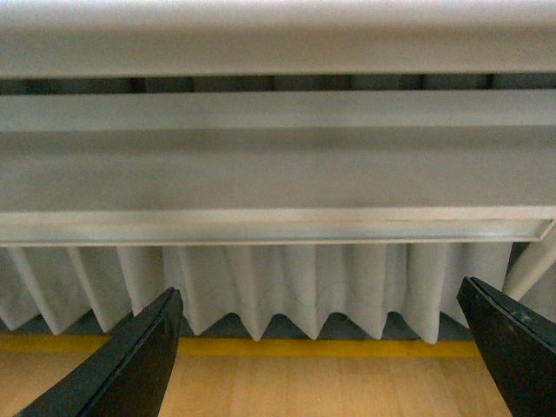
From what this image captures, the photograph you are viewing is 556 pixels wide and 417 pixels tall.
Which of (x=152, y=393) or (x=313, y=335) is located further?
(x=313, y=335)

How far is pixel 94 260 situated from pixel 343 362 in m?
0.627

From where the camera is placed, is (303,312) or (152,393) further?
(303,312)

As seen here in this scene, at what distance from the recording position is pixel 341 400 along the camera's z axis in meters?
0.718

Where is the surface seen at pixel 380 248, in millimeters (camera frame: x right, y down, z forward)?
(225, 80, 766)

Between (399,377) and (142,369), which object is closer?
(142,369)

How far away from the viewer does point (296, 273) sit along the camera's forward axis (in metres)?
0.780

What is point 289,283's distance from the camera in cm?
78.3

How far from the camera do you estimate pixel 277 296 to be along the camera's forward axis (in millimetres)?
765

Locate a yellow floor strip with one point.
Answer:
(287, 347)

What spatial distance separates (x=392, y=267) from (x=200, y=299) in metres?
0.441

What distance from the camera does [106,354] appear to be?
71 millimetres

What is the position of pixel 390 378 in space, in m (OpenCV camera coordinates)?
(0.245, 0.362, 0.749)

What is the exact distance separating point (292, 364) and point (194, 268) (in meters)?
0.310

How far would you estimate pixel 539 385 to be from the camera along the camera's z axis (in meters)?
0.072

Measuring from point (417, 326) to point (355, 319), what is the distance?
125mm

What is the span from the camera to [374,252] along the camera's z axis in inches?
30.17

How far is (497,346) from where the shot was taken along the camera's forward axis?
0.276 feet
